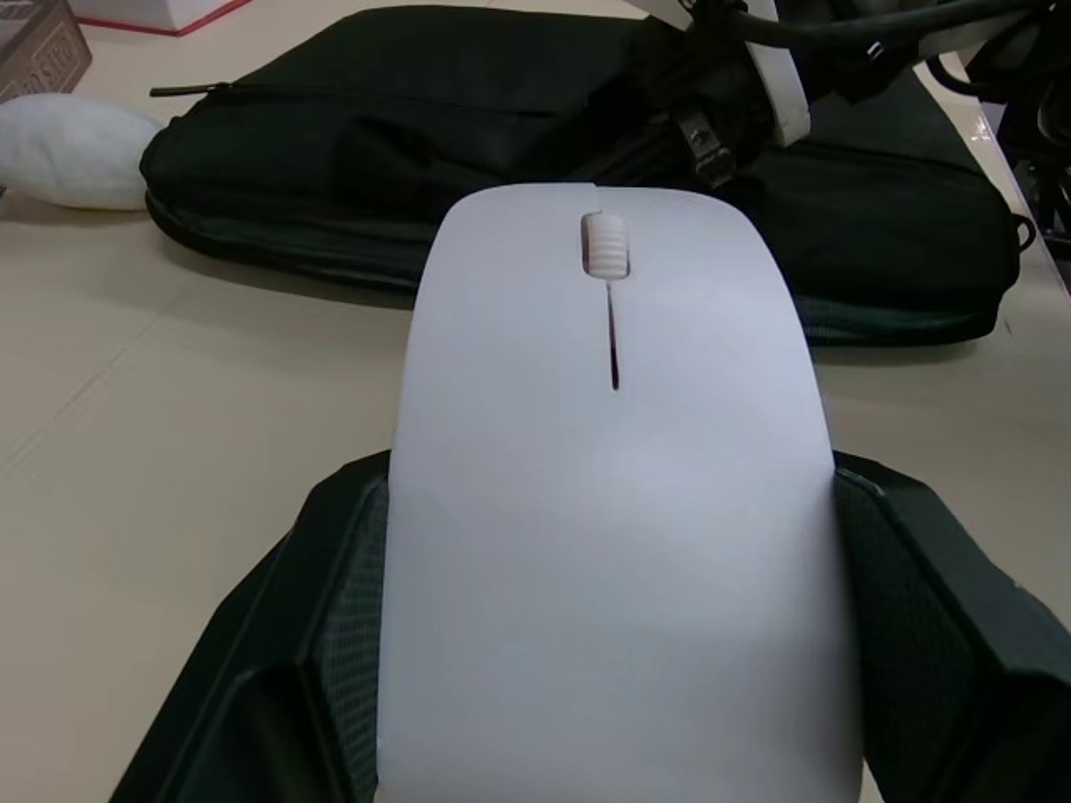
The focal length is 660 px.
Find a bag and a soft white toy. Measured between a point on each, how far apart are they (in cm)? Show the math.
Bag: pixel (322, 166), depth ≈ 25.9 cm
Soft white toy: pixel (72, 149), depth ≈ 27.4 cm
Difference across the image ≈ 11.2 cm
Depth difference = 27.4 − 25.9 = 1.5 cm
Total distance = √(difference across the image² + depth difference²) = √(11.2² + 1.5²) = 11.3 cm
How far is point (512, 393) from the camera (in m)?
0.085
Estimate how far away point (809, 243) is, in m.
0.246
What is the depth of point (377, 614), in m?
0.073
